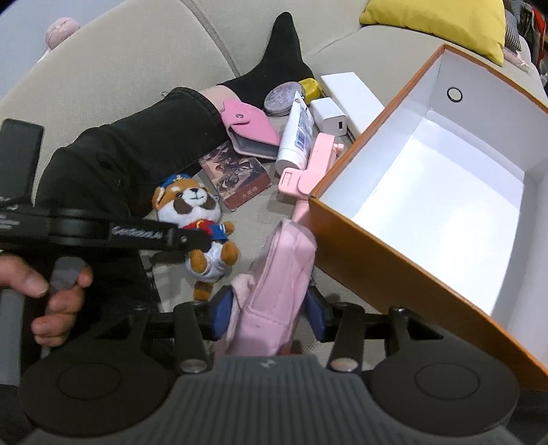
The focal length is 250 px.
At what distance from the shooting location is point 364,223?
249 millimetres

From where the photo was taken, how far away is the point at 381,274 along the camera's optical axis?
0.146 meters

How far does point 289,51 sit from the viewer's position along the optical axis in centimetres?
40.9

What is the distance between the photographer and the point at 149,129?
10.78 inches

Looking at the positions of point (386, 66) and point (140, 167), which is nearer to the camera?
point (140, 167)

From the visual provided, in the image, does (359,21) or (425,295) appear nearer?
(425,295)

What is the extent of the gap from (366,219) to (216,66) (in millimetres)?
372

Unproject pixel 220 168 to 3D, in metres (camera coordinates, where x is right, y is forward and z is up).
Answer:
(-0.059, 0.295, 0.075)

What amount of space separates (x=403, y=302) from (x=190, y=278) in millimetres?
209

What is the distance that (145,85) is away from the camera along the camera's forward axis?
1.054ft

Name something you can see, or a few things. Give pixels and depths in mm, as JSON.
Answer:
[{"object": "open orange box", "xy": [360, 253], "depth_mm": 146}, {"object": "white charger", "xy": [331, 115], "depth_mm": 297}, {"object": "white tube", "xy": [296, 134], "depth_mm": 271}, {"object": "pink selfie stick", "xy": [308, 171], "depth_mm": 248}, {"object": "white box", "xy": [353, 92], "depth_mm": 312}, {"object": "dark card pack", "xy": [236, 180], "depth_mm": 282}]

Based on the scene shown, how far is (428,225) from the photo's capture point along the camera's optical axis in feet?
0.761

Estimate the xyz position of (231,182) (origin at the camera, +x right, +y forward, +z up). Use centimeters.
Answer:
(-4.4, 28.2, 5.5)

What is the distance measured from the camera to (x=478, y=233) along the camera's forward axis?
21.5 centimetres

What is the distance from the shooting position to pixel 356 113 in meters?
0.294

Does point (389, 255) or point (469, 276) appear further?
point (469, 276)

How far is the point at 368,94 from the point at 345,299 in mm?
279

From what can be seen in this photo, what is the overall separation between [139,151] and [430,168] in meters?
0.351
